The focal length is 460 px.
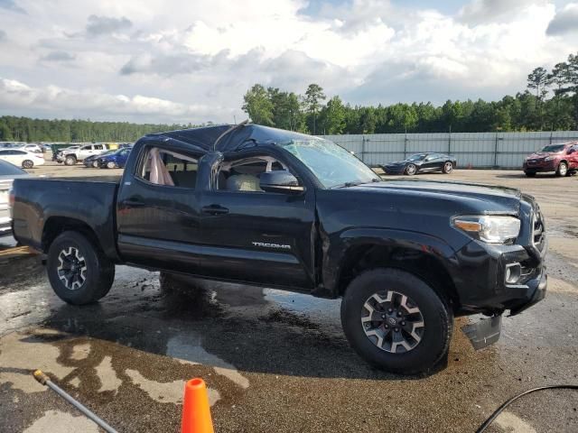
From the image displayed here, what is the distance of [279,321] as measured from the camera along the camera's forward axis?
466cm

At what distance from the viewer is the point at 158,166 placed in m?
4.75

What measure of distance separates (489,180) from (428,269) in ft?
62.3

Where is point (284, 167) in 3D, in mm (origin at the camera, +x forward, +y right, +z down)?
(4004, -36, -430)

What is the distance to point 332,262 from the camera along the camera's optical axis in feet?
11.7

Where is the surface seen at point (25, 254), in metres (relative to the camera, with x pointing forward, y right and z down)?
(7.61, -4.37, 0.64)

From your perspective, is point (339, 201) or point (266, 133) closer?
point (339, 201)

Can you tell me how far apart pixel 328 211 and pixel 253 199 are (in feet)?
2.29

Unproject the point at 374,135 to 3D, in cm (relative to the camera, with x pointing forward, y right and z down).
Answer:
(3722, 693, -656)

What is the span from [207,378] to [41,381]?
1214mm

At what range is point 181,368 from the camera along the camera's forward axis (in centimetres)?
358

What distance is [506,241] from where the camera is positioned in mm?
3227

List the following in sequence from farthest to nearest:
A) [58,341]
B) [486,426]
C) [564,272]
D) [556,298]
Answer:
[564,272]
[556,298]
[58,341]
[486,426]

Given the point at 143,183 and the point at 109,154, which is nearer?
the point at 143,183

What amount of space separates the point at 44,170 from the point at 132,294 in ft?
97.0

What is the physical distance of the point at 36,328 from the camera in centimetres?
445

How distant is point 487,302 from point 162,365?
8.18 ft

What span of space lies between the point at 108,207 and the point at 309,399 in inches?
113

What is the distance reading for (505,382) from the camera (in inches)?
132

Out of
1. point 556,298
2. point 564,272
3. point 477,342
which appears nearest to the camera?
point 477,342

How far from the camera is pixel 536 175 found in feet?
76.5

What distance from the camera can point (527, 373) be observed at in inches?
136
